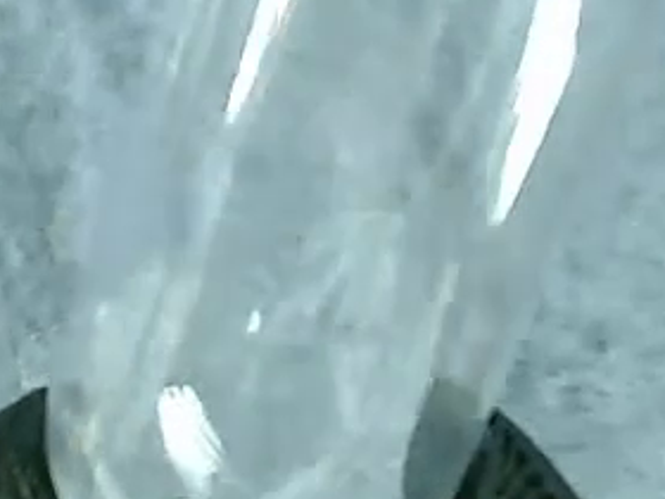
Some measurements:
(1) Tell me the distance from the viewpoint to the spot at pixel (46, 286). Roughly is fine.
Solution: Approximately 0.19 m.
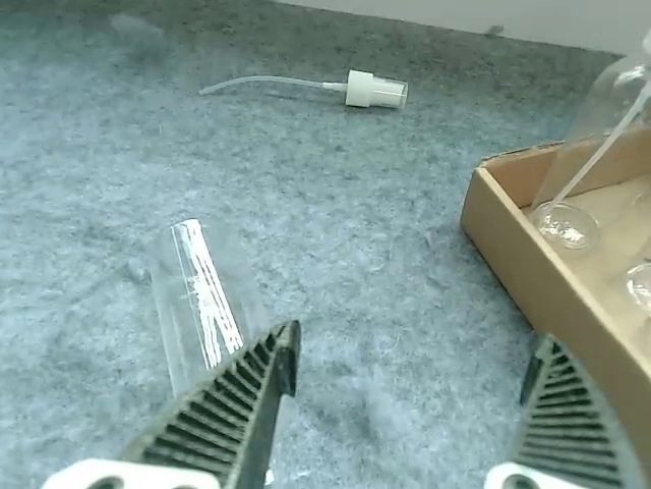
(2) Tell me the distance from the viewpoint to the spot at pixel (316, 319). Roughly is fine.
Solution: Approximately 0.21 m.
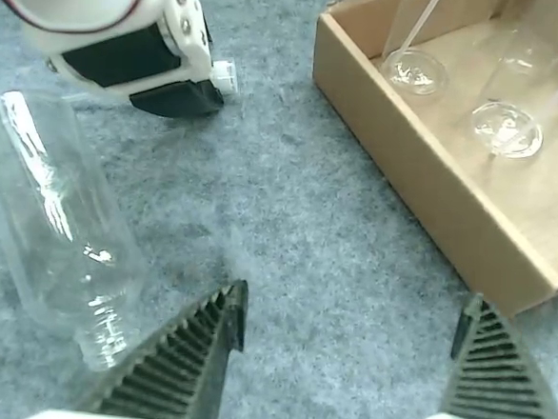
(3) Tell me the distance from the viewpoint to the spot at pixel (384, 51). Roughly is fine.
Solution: Approximately 0.24 m.
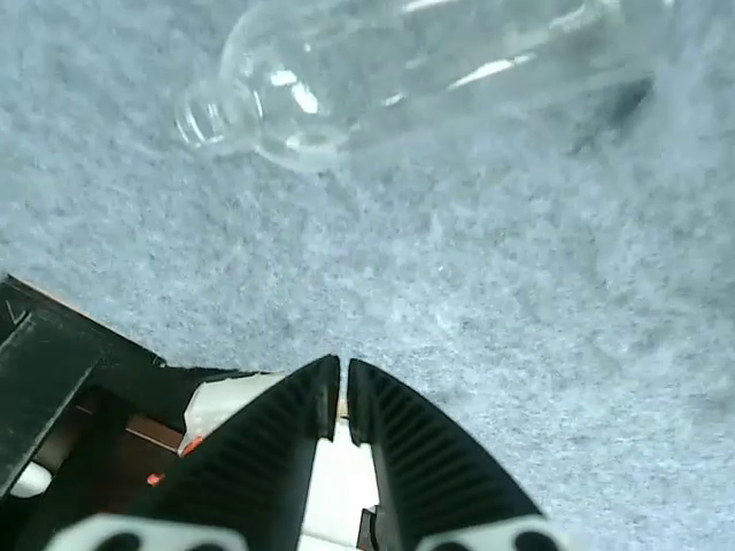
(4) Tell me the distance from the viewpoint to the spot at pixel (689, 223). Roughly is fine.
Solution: Approximately 0.16 m.
